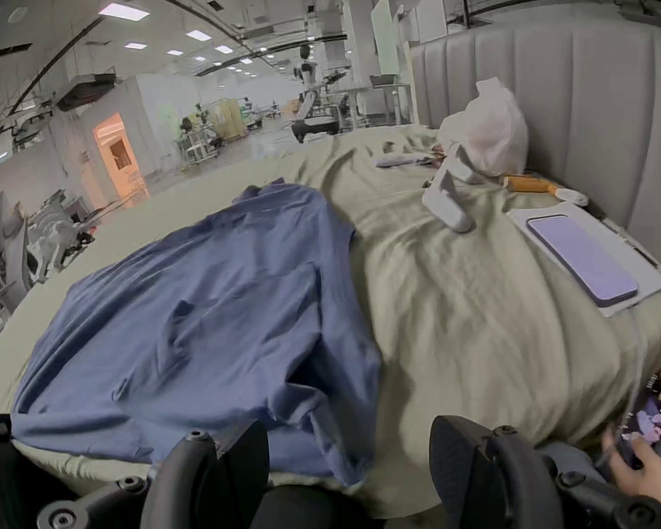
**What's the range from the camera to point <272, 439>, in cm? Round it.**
It's 16 centimetres away.

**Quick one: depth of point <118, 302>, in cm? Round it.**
The depth is 35 centimetres.

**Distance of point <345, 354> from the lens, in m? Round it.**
0.19 metres or so.

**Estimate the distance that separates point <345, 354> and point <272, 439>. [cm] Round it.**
About 8 centimetres apart.

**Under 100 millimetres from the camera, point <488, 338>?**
No.

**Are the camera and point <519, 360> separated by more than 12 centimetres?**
Yes.

